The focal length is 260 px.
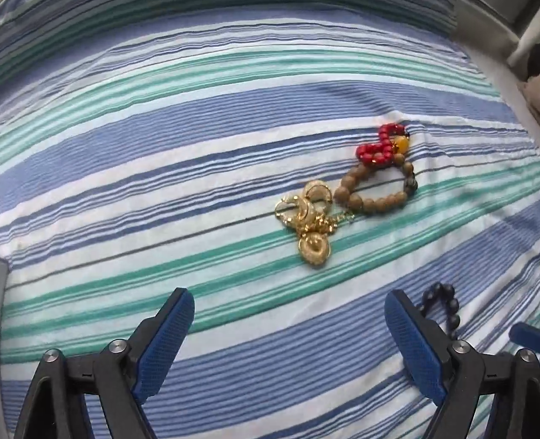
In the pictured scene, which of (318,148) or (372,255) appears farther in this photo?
(318,148)

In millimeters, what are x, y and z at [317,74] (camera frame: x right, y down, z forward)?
(47, -152, 241)

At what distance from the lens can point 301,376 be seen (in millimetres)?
143

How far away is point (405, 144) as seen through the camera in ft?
0.69

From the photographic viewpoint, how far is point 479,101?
29.8 centimetres

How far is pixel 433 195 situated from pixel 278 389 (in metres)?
0.20

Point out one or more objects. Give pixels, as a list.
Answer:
- red bead bracelet [376, 150]
- wooden bead bracelet [376, 195]
- black bracelet [449, 302]

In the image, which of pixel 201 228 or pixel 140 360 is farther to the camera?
pixel 201 228

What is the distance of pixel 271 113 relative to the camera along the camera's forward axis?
213 mm

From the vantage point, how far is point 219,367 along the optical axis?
0.14 meters

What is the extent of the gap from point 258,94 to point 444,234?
0.686ft

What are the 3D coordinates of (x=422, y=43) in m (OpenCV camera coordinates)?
(0.266, -0.317, 0.330)

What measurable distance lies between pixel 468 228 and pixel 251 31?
32.9 cm

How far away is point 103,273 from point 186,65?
0.692ft

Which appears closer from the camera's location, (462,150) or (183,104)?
(183,104)

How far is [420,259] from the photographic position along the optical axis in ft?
0.59

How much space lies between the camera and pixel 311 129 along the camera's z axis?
0.695 ft

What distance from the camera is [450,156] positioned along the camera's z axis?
22.9 centimetres
